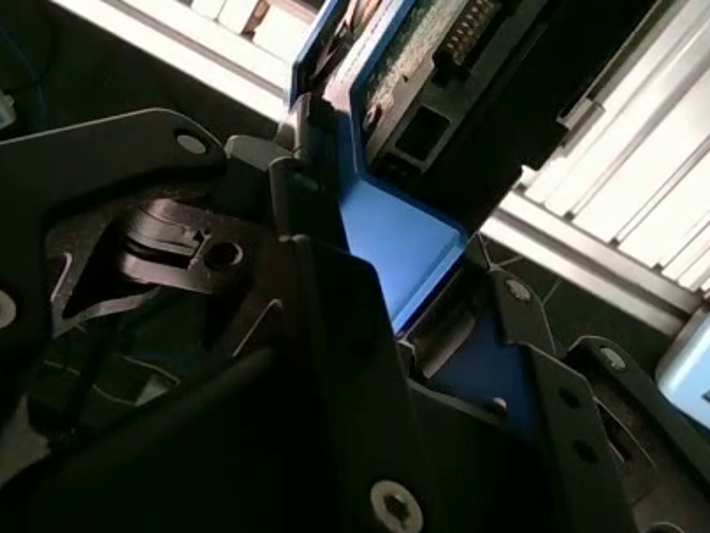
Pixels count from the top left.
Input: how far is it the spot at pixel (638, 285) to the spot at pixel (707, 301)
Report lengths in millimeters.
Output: 50 mm.
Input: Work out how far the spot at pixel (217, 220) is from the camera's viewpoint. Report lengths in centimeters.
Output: 10.9 cm.
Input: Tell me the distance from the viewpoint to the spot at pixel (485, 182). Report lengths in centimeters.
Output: 12.8 cm.
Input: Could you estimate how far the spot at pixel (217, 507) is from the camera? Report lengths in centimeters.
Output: 6.7 cm.
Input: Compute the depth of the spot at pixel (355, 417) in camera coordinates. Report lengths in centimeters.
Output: 7.6 cm.
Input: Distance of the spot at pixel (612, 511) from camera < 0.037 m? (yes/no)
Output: No.
